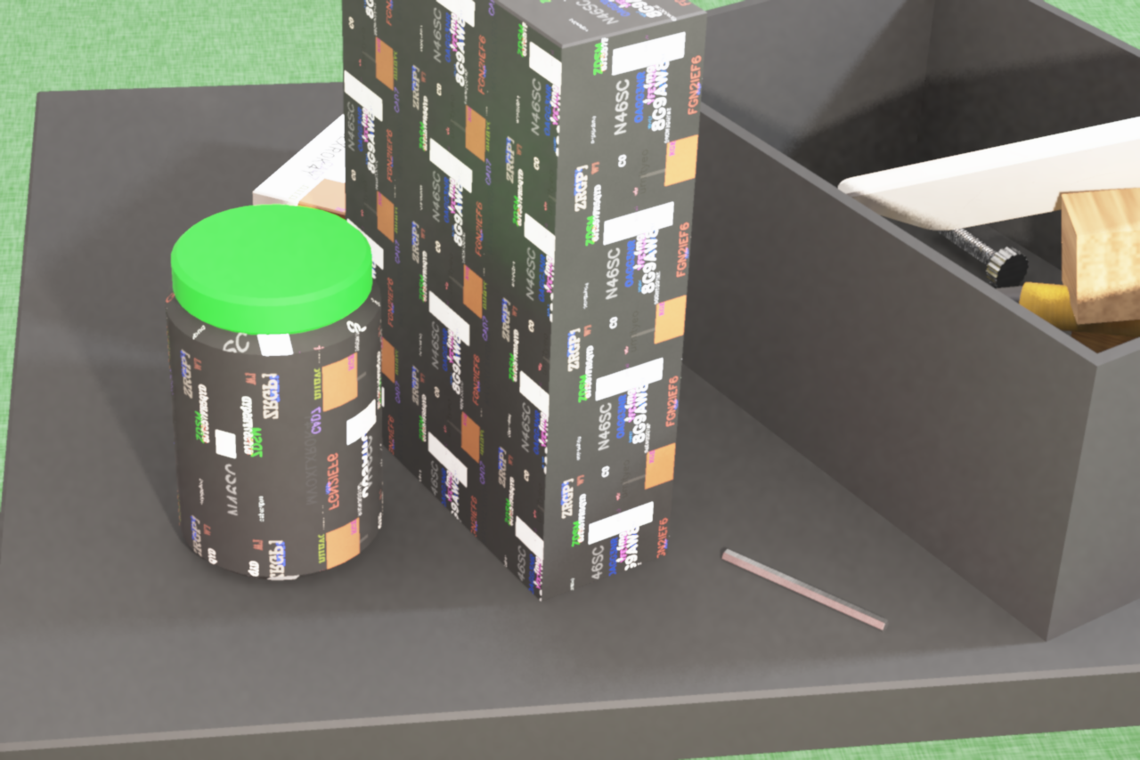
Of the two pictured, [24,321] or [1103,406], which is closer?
[1103,406]

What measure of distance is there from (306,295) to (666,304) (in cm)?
12.7

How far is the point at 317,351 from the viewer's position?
834 mm

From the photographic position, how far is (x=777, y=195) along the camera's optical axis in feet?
3.06

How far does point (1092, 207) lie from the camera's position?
0.94 meters

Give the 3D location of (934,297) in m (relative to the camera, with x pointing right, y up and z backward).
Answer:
(0.133, 0.030, -0.872)

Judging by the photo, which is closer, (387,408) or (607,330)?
(607,330)

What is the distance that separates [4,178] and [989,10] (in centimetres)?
161.3

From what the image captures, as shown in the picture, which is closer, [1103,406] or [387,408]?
[1103,406]

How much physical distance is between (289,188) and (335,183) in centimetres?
1.9

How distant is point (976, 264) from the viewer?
110.1cm

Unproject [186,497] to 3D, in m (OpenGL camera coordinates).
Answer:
(-0.142, -0.043, -0.883)

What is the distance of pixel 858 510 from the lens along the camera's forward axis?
0.94 meters

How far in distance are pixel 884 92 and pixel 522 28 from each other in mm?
386

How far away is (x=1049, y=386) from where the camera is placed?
833 millimetres

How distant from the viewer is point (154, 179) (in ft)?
3.77

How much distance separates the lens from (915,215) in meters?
1.01
